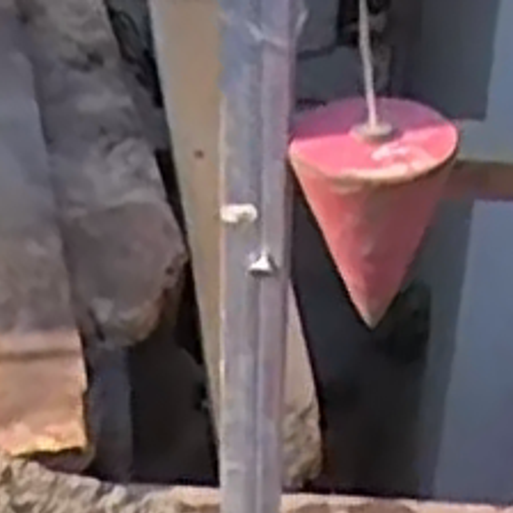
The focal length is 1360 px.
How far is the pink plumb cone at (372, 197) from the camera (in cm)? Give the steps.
Edges: (377, 100), (375, 325)
Actual size ≈ 5.8 cm
Size in pixels = √((377 − 375)² + (325 − 100)²) = 225 px
Distance = focal length × actual size ÷ size in pixels = 1360 × 5.8 ÷ 225 = 35.1 cm
